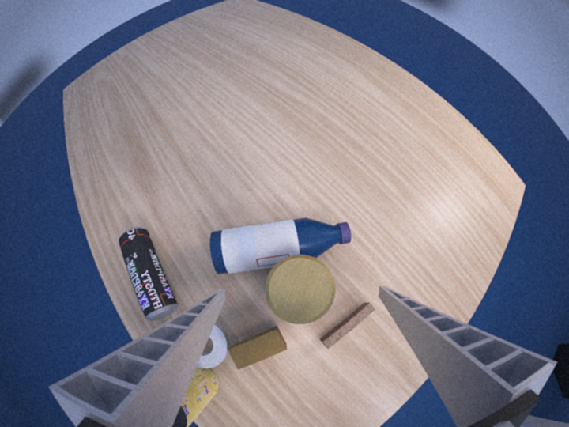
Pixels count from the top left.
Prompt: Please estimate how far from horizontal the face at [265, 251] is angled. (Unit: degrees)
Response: 27°.

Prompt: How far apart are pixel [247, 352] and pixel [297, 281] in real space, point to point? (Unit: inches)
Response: 4.9 inches.

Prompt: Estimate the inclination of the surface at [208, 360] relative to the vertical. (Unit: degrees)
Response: 89°.

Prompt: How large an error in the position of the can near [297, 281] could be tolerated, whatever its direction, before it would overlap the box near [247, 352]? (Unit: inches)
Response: 0.7 inches.

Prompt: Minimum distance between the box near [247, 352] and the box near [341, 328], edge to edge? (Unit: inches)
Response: 1.8 inches.

